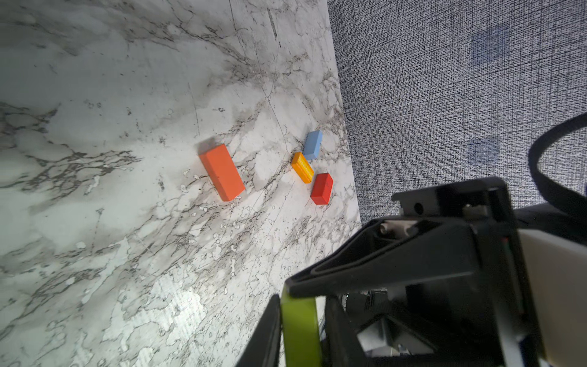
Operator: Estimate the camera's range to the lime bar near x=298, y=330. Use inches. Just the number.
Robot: 3.3
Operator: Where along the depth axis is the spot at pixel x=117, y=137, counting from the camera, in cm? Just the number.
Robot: 17.5
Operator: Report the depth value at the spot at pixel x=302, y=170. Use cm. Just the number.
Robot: 39.2
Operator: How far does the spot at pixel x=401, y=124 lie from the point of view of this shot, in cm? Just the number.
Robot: 62.2
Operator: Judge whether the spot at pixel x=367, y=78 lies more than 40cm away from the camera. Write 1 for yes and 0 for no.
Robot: 1
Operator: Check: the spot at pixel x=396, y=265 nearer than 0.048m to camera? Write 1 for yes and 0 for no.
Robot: 0
